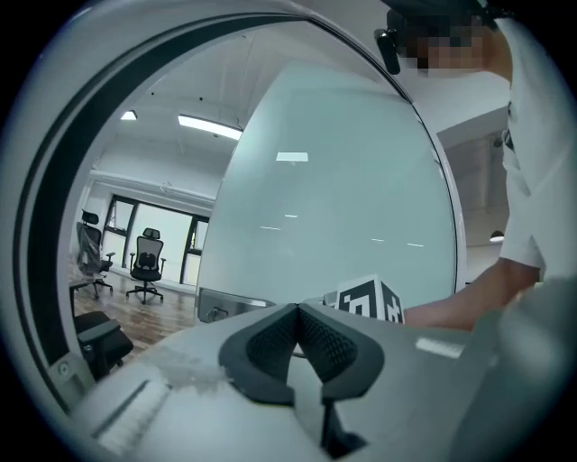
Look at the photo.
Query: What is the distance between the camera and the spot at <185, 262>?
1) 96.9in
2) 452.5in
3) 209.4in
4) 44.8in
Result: 1) 96.9in
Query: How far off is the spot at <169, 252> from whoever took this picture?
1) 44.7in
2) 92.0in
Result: 2) 92.0in
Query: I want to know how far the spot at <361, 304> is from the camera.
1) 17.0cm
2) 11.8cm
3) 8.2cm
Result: 2) 11.8cm
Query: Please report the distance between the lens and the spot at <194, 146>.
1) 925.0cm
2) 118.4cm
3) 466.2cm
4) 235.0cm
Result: 4) 235.0cm
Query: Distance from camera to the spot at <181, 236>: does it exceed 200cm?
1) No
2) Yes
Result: 2) Yes
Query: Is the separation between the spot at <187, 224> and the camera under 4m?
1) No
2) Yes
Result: 2) Yes
